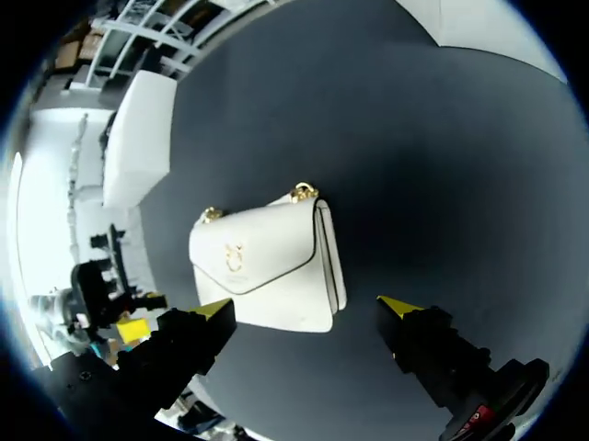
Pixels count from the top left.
hey which is further back, the spot at <343, 237> or the spot at <238, 96>

the spot at <238, 96>

How far are the bag seen at <268, 266> and the spot at <404, 375> from each other? I need it in millimetres.

240mm

What distance is the spot at <404, 375> from the camera at? I need it in millimetres.

186mm

Let me know the depth of the spot at <163, 264>. I need it in millimetres.

434mm

how far apart the spot at <238, 96> and the spot at <163, 264>
I need it in millimetres.

460mm

Is the spot at <390, 219> less than 90mm from the camera? Write 1 for yes and 0 for no.

0

i need the depth for the bag seen at <268, 266>
I need it in millimetres.

188mm

